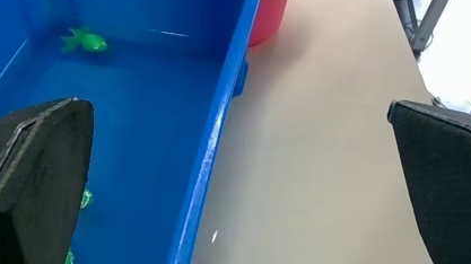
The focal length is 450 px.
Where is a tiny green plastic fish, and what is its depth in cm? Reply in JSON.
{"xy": [84, 38], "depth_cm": 37.8}
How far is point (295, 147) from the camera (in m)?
0.337
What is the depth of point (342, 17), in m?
0.461
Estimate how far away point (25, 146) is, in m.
0.066
